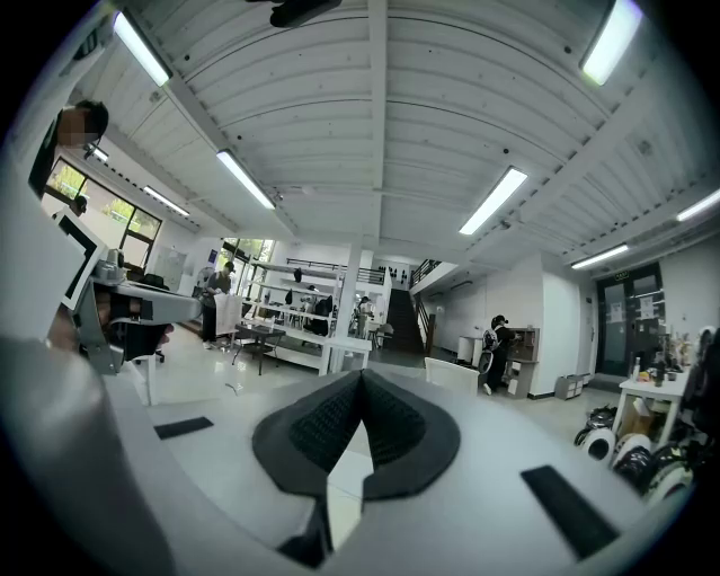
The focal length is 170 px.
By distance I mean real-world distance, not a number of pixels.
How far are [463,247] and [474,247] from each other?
26.8cm

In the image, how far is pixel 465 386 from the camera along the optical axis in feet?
3.274

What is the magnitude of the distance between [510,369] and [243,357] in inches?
199.73

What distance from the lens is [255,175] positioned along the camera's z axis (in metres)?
2.126

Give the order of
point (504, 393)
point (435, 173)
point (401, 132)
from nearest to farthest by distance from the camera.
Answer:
point (401, 132), point (435, 173), point (504, 393)

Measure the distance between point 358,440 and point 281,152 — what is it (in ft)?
10.937

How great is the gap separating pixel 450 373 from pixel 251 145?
10.641ft

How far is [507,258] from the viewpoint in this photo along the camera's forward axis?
3.078 m

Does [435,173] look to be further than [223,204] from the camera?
No

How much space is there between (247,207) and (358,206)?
2457mm

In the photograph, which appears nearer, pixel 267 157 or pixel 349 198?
pixel 267 157

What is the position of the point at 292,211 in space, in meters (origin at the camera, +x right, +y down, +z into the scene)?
(-1.349, -1.524, 3.097)

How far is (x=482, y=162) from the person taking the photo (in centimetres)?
137.5

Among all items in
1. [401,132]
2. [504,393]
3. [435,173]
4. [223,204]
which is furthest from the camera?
[223,204]

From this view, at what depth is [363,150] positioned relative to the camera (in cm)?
162.0

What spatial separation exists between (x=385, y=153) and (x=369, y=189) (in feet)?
1.914

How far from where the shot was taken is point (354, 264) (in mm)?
3593

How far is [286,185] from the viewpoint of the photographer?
7.715 feet

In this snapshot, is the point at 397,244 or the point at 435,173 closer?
the point at 435,173

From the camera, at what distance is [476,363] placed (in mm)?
3539

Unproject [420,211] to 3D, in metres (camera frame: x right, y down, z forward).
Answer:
(0.971, -1.230, 2.497)

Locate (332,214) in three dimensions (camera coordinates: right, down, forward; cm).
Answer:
(-51.4, -138.5, 304.8)

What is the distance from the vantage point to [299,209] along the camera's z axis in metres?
2.993
